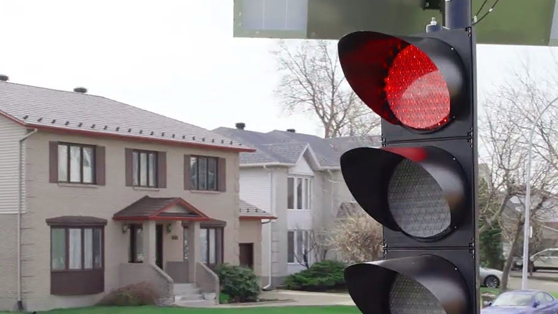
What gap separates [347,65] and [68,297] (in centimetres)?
3208

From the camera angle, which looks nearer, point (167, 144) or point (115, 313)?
point (115, 313)

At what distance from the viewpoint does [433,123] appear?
10.4ft

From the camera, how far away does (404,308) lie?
3.21 m

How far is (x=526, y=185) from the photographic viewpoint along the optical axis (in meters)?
34.6

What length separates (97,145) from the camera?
117ft

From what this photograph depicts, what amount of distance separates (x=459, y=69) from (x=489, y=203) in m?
34.7

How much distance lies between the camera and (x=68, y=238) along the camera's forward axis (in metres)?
34.3

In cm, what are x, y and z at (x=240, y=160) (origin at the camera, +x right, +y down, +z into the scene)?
(-214, 21, 5095)

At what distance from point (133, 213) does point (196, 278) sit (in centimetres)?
414

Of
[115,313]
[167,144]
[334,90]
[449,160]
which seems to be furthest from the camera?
[334,90]

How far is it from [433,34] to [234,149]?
3891 cm

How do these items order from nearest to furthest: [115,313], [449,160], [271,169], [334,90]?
[449,160], [115,313], [271,169], [334,90]

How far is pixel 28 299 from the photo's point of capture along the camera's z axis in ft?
106

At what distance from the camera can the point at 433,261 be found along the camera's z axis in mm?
3073

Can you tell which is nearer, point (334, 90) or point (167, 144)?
point (167, 144)

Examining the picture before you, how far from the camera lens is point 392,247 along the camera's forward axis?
325 centimetres

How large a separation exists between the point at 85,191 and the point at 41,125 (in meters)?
3.50

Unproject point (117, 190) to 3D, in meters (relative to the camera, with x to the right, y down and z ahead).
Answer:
(-6.37, 1.34, 36.56)

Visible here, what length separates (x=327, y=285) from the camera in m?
45.9

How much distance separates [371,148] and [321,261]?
44280 mm

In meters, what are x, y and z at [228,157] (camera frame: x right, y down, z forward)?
(-2.33, 0.01, 42.32)
